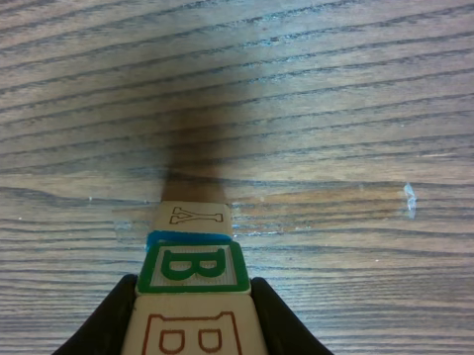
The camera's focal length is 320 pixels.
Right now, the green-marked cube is 0.9 cm from the gripper tips.
